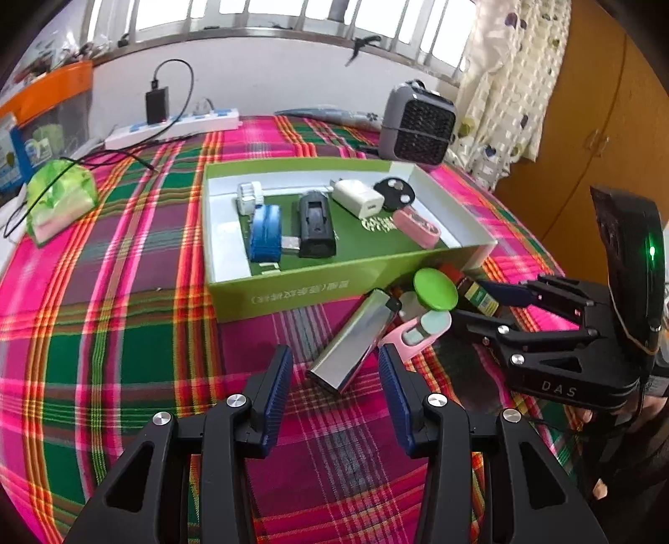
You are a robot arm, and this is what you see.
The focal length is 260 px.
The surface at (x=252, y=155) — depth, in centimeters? 28.9 cm.
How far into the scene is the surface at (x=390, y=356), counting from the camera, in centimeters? 10.5 cm.
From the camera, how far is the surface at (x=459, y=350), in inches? 6.4 in.
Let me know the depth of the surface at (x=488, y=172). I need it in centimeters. 82.4 cm.
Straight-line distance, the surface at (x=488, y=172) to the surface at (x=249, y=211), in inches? 39.7 in.
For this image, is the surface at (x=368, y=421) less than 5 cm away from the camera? No.
